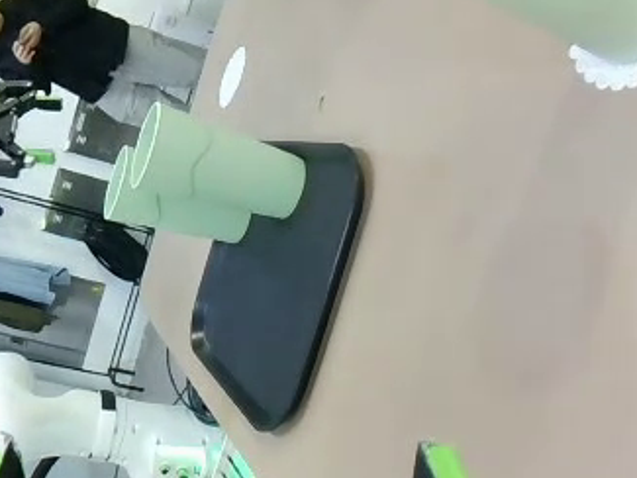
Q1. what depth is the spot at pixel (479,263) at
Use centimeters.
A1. 43.2 centimeters

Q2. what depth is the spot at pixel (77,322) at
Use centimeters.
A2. 435.3 centimeters

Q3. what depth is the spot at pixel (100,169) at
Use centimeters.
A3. 428.0 centimeters

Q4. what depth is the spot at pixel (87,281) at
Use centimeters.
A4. 434.7 centimeters

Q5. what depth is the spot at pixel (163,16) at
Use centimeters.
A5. 426.7 centimeters

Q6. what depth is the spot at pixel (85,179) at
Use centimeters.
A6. 424.3 centimeters

